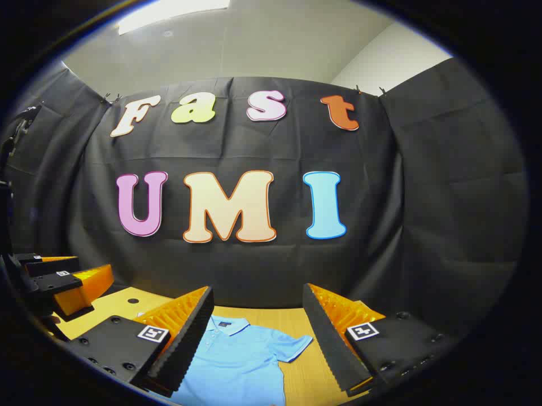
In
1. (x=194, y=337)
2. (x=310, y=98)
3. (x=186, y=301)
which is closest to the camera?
(x=194, y=337)

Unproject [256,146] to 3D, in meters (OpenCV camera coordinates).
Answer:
(-0.062, -0.278, 0.749)

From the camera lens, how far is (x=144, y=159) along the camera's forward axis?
617 mm

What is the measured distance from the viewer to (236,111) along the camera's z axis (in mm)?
768

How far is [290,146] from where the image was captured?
2.519 feet

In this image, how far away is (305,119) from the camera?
2.643ft

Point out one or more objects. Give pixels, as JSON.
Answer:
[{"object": "bright light strip", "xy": [169, 11]}]

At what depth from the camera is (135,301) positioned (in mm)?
487

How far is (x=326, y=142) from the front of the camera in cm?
79.0

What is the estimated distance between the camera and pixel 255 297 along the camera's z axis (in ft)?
2.13

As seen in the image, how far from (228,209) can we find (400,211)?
83.0 cm

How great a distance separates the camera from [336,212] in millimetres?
717

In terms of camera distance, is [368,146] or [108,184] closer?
[108,184]

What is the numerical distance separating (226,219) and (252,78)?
926mm

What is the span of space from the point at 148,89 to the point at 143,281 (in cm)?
115.6

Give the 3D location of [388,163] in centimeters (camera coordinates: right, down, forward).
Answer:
(62.6, -24.2, 79.2)

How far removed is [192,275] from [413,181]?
3.805 feet

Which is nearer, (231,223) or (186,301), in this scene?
(186,301)
